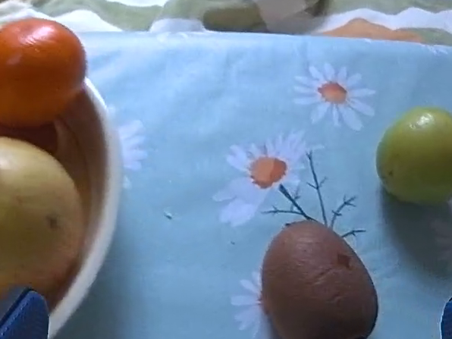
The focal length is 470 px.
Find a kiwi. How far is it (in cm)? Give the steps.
Pixel: (318, 291)
Edge pixels: (264, 313), (366, 267)
Size in pixels = √((366 - 264)² + (313 - 267)²) = 112 px
Real size ≈ 5.0 cm
Depth = focal length × real size / size in pixels = 470 × 5.0 / 112 = 21.0 cm
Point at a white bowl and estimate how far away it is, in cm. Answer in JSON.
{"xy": [98, 164], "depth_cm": 22.3}
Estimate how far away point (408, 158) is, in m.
0.232
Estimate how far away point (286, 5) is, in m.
0.562
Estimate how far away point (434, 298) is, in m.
0.231
